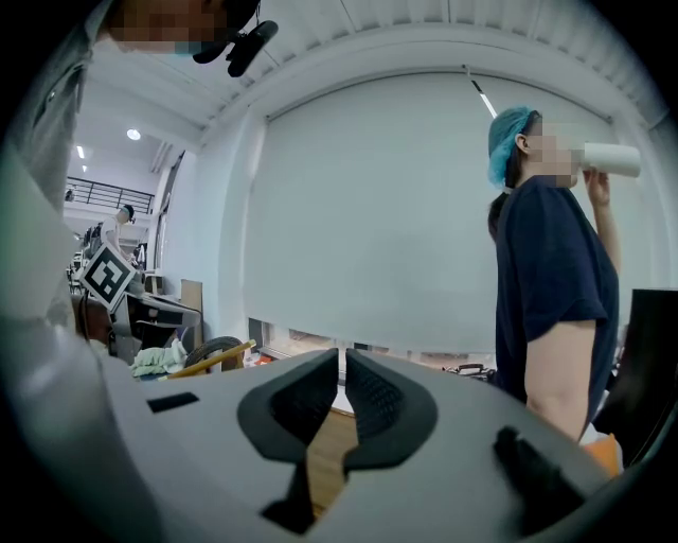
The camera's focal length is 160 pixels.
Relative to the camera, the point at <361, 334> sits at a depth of 77.3 cm.
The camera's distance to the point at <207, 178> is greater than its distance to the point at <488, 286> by 61.7 cm.
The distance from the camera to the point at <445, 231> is 63.3 cm.
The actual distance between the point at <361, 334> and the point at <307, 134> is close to 137.6 cm.
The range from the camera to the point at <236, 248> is 107.2 cm.
